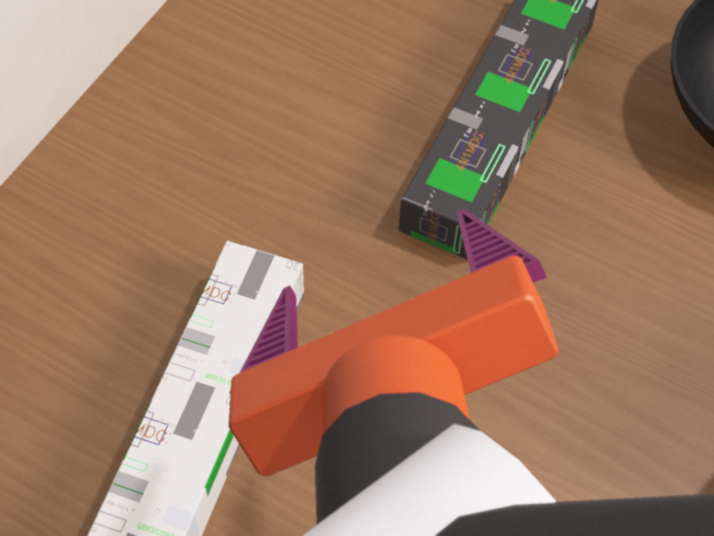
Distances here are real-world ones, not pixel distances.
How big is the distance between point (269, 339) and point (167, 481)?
0.536ft

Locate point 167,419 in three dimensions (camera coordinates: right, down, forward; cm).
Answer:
(-9.9, 7.9, 69.6)

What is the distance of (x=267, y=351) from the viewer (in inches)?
21.44

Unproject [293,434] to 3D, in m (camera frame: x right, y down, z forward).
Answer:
(-0.024, 0.061, 0.492)

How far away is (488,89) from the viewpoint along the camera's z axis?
81.4cm

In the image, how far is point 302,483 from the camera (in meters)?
0.718

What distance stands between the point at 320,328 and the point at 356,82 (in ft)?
0.594

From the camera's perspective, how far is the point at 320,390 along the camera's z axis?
1.586ft

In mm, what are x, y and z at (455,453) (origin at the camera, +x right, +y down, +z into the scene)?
(28, 53, 380)

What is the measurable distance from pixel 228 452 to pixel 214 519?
1.45 inches

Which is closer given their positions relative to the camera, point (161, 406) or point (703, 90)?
point (161, 406)

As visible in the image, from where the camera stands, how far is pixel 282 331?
21.60 inches

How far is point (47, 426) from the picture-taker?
73.3 centimetres

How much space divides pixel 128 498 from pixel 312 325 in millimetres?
155

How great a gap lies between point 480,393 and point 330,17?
11.37 inches

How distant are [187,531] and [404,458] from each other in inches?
11.46

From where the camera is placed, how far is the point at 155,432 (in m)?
0.692

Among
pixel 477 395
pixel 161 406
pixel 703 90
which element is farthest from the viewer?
pixel 703 90

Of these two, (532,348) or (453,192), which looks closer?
(532,348)

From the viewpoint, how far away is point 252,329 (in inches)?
28.50

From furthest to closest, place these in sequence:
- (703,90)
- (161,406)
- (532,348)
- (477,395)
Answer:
(703,90) → (477,395) → (161,406) → (532,348)

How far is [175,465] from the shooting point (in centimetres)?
68.2

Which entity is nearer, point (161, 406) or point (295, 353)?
point (295, 353)
